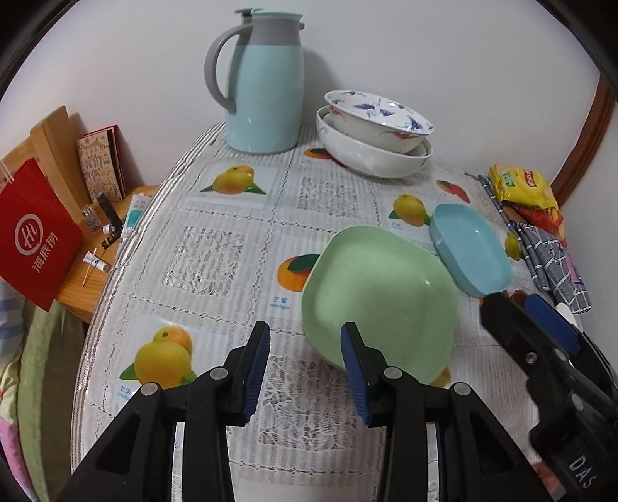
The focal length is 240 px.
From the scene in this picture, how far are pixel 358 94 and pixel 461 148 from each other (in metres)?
0.281

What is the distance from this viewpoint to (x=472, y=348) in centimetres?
20.8

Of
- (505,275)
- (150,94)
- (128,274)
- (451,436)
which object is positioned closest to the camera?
(451,436)

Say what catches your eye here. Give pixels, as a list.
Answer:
- red bag (37, 236)

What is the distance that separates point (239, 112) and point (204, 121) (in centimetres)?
19.6

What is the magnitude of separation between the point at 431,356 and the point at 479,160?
53.2 cm

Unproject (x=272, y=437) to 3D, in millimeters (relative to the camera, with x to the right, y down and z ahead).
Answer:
(-25, 131, 150)

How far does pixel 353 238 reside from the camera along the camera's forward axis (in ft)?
0.763

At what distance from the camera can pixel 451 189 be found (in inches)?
14.81

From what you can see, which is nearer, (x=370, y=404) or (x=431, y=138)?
(x=370, y=404)

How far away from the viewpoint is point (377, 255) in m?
0.238

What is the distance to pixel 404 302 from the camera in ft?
0.720

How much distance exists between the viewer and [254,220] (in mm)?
262

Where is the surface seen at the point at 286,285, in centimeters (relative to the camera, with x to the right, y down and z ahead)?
(-1.8, 1.6, 22.4)

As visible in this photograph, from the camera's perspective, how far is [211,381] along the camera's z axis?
6.8cm

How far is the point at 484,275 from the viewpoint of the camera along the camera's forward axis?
260 mm

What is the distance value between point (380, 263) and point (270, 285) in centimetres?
11.3
